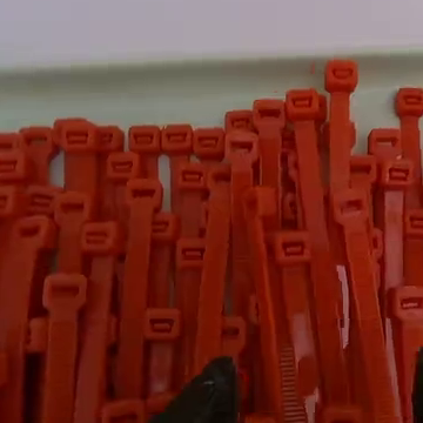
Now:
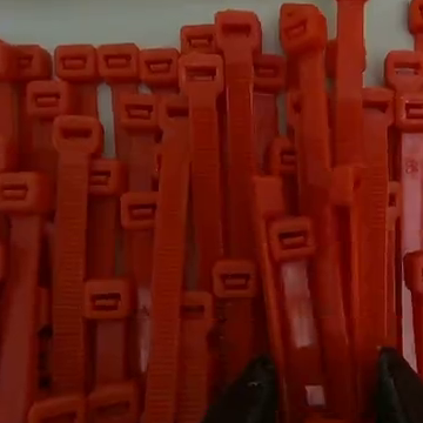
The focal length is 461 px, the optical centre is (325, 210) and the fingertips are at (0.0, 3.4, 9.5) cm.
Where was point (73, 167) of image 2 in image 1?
[140, 219]
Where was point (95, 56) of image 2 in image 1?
[160, 134]
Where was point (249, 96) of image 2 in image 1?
[277, 164]
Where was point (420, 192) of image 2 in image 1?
[399, 238]
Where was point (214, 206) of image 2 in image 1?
[249, 249]
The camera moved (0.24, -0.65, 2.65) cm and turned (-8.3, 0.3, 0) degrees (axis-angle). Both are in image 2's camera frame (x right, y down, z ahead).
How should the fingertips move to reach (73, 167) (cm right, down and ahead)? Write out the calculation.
Match in image 1: (140, 219)
Lens distortion: small
Corrected for the turn = (140, 219) rotated by (8.3, -0.3, 0) degrees = (136, 152)
Disparity in x = 136 - 73 = 63 px
Pixels from centre = 136 - 325 = -189 px
Depth = (focal length × move right - pixels from centre × move ahead) / disparity = (461 × 0.24 - (-189) × 2.65) / 63 = (110.64 - (-500.85)) / 63 = 611.49 / 63 = 9.7 cm
Right of the camera = (x - centre x) × depth / focal length = (73 - 325) × 9.7 / 461 = -5.3 cm
Down from the camera = (y - centre y) × depth / focal length = (167 - 210) × 9.7 / 461 = -0.9 cm
Offset = (right, down, depth) - fingertips = (-5.3, -0.9, 9.7) - (0.0, 3.4, 9.5) = (-5.3, -4.3, 0.2) cm
Between the fingers? no
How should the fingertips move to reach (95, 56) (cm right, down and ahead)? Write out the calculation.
Match in image 1: (160, 134)
Lens distortion: small
Corrected for the turn = (160, 134) rotated by (8.3, -0.3, 0) degrees = (151, 63)
Disparity in x = 151 - 95 = 56 px
Pixels from centre = 151 - 325 = -174 px
Depth = (focal length × move right - pixels from centre × move ahead) / disparity = (461 × 0.24 - (-174) × 2.65) / 56 = (110.64 - (-461.1)) / 56 = 571.74 / 56 = 10.2 cm
Right of the camera = (x - centre x) × depth / focal length = (95 - 325) × 10.2 / 461 = -5.1 cm
Down from the camera = (y - centre y) × depth / focal length = (56 - 210) × 10.2 / 461 = -3.4 cm
Offset = (right, down, depth) - fingertips = (-5.1, -3.4, 10.2) - (0.0, 3.4, 9.5) = (-5.1, -6.8, 0.7) cm
Between the fingers? no
